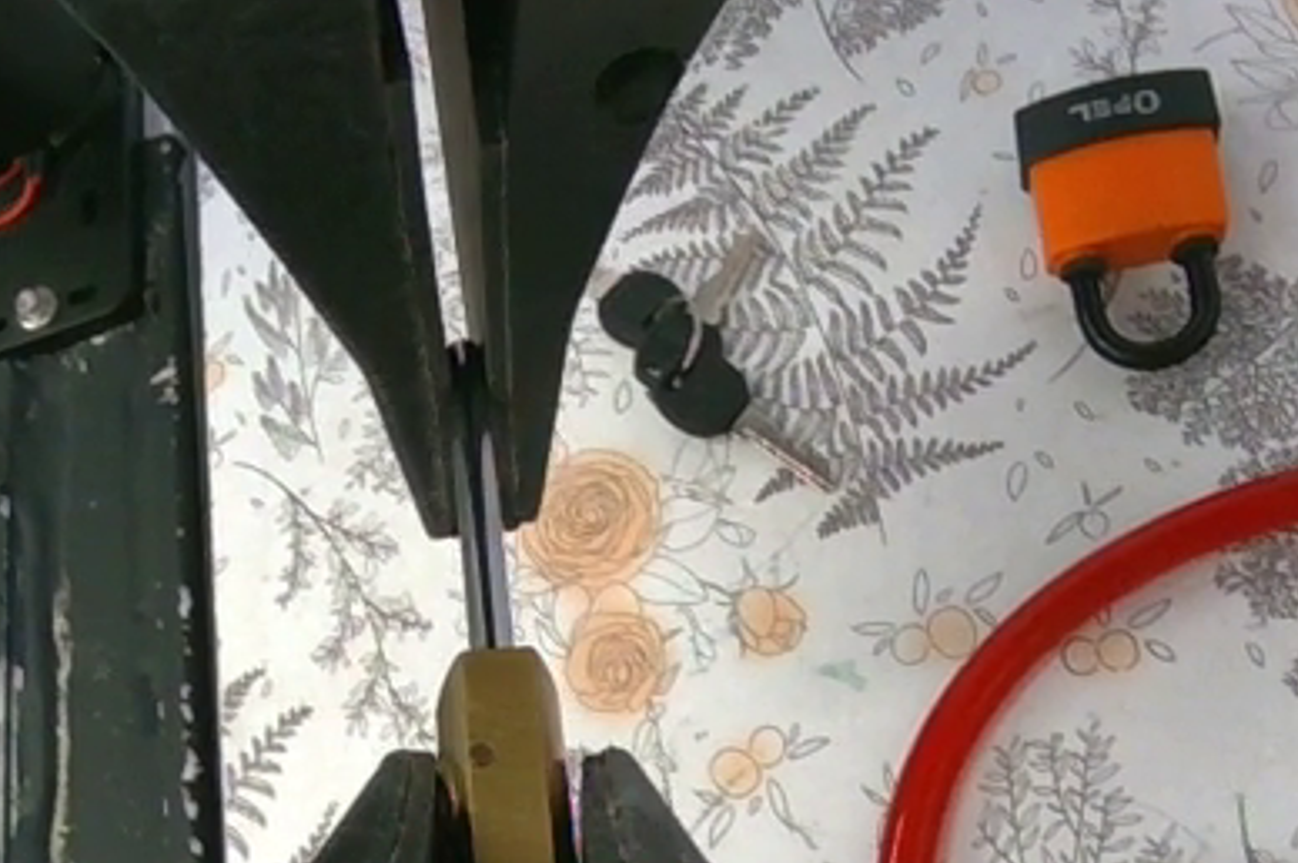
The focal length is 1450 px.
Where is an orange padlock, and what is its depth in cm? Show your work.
Location: (1125, 175)
Edge pixels: (1040, 237), (1225, 210)
Apparent size = √((1225 − 1040)² + (237 − 210)²) = 187 px
Actual size ≈ 4.2 cm
Distance from the camera = focal length × actual size / apparent size = 1450 × 4.2 / 187 = 32.6 cm
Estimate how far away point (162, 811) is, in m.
0.400
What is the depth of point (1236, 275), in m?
0.347
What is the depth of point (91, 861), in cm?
40.2
